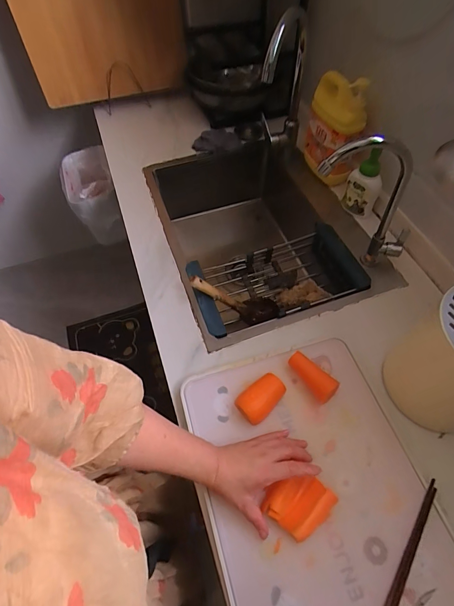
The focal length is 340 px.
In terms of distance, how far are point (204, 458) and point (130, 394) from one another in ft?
0.528

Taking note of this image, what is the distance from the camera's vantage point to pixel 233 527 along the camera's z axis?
0.474 meters

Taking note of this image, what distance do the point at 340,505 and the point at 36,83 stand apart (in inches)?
56.46

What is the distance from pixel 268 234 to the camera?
1228 mm

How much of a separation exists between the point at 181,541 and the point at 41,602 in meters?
0.483

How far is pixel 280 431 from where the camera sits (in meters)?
0.538

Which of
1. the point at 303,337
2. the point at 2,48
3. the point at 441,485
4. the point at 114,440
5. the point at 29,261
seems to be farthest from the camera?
the point at 29,261

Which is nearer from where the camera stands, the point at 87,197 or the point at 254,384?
the point at 254,384

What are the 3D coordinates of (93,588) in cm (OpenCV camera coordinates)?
(-8.6, 18.3, 21.8)

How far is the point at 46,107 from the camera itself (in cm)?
117.6

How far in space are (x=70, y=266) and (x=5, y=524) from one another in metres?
1.720

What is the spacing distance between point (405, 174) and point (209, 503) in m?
0.607

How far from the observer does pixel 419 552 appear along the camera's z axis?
462mm

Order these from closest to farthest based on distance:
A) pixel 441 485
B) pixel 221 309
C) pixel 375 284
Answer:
pixel 441 485 < pixel 375 284 < pixel 221 309

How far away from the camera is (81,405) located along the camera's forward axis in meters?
0.298

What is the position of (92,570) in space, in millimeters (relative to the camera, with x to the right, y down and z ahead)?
(-87, 174, 221)

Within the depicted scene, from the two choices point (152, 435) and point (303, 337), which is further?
point (303, 337)

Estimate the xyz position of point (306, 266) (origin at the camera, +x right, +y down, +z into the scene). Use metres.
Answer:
(0.205, -0.092, 0.872)

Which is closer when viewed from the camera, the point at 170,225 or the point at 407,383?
the point at 407,383

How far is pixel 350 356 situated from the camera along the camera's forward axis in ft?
2.010

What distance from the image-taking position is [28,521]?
0.193m

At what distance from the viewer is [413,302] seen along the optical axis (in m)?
0.691

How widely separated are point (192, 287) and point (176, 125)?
762 mm
